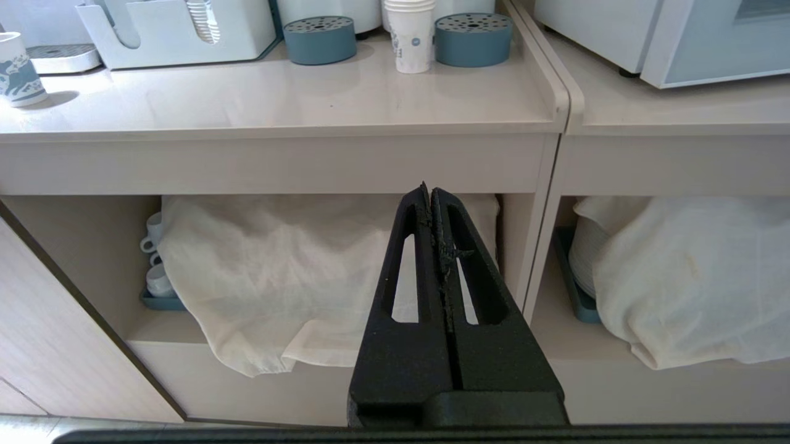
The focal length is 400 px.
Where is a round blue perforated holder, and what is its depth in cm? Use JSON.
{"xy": [319, 36], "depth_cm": 63.2}
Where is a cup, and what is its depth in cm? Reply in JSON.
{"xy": [149, 242], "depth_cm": 90.2}
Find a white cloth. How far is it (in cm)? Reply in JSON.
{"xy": [692, 264], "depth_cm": 68.6}
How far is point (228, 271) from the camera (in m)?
0.82
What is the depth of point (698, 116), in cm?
44.4
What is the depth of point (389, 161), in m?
0.51
